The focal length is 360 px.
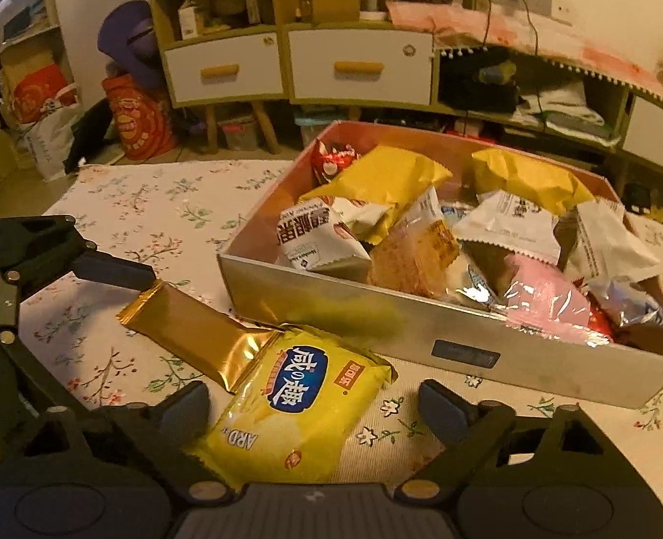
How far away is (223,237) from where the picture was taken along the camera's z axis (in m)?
0.267

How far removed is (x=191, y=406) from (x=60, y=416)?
0.203ft

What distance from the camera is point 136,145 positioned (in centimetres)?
116.1

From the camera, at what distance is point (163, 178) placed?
13.69 inches

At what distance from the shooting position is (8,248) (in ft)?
0.439

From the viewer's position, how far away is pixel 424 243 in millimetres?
175

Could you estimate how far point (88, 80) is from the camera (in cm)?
123.4

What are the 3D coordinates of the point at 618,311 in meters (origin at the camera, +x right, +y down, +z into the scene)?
(0.150, 0.018, 0.143)

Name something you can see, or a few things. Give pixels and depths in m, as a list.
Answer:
- box (413, 329): 0.159 m
- yellow snack packet (306, 407): 0.137 m
- floor (105, 155): 1.280 m

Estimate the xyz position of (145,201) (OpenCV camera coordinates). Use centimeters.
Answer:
(-18.2, -7.0, 31.9)

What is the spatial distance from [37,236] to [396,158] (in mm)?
242

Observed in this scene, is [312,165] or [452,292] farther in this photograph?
[312,165]

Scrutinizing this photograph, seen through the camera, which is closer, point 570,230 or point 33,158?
point 570,230

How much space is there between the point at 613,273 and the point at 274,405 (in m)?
0.202

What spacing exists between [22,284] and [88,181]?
31.5 cm

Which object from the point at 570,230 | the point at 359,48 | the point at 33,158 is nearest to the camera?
the point at 570,230

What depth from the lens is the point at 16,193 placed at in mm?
1218

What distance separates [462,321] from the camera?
0.476 ft
